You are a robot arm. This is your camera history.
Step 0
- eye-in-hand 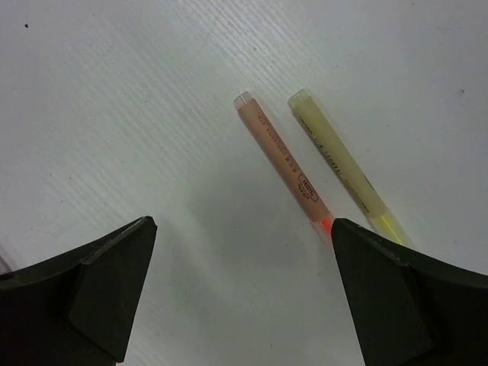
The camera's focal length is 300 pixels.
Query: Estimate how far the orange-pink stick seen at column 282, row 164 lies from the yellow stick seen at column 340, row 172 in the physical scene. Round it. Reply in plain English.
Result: roughly 0.03 metres
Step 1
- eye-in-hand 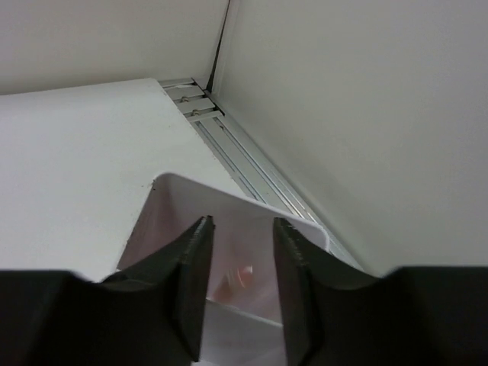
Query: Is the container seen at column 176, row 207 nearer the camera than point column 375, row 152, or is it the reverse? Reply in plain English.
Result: The container seen at column 176, row 207 is the nearer one.
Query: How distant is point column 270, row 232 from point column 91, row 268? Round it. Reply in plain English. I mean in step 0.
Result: About 0.11 metres, straight-line.
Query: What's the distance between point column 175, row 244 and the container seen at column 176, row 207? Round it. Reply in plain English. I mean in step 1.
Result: roughly 0.06 metres
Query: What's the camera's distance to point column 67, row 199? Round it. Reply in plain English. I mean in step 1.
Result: Close to 0.26 metres.
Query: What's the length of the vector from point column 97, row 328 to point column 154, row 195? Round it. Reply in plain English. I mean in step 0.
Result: I get 0.09 metres.
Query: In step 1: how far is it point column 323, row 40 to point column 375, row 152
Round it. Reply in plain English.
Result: Roughly 0.14 metres in a straight line.
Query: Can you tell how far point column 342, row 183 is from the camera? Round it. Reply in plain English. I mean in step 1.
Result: 0.38 metres.
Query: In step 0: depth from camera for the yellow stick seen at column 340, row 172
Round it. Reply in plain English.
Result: The camera is 0.17 metres from the yellow stick seen at column 340, row 172.
